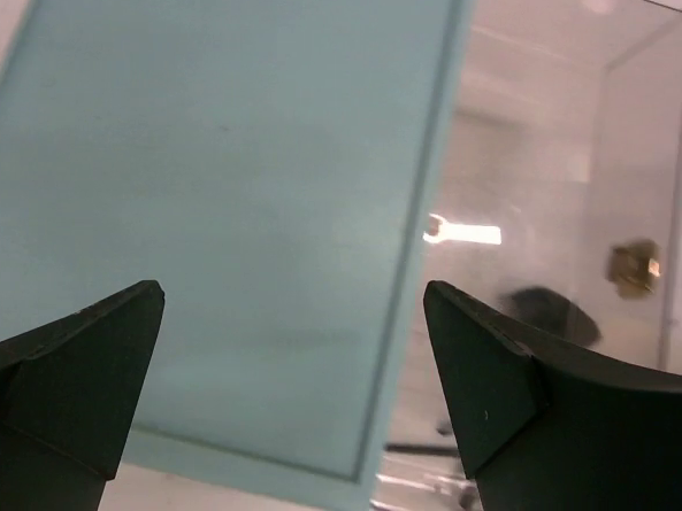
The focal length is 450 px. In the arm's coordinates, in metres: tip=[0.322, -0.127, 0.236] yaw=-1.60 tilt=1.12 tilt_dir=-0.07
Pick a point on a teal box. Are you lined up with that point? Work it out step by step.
Teal box: at (211, 190)
Spot straight below the gripper: (292, 308)
Error right in the picture ~ -0.041 m
Error up in the picture ~ 0.060 m
Picture right, in the arm's axes = (cos(yaw), sin(yaw)) = (cos(-1.60), sin(-1.60)) = (-0.029, -1.000)
Picture up, in the arm's axes = (-sin(yaw), cos(yaw)) = (1.000, -0.029)
Move = error right * picture right + error up * picture up = -0.041 * (-0.029, -1.000) + 0.060 * (1.000, -0.029) = (0.061, 0.039) m
Goal = tip + move = (0.322, -0.127) + (0.061, 0.039) = (0.383, -0.088) m
Distance to move = sqrt(0.061**2 + 0.039**2) = 0.072 m
Lined up (within 0.02 m)? 0.072 >= 0.02, so no
